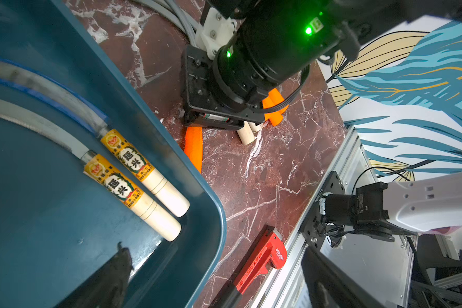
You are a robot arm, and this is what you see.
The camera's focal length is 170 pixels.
Robot, how far are your fingertips from the labelled wooden-handled sickle located at (101,170)? (Unit: inches) Format: JSON -> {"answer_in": 6.1}
the dark teal tray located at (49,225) less than 4 in from the end effector fingertips
Format: JSON -> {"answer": false}
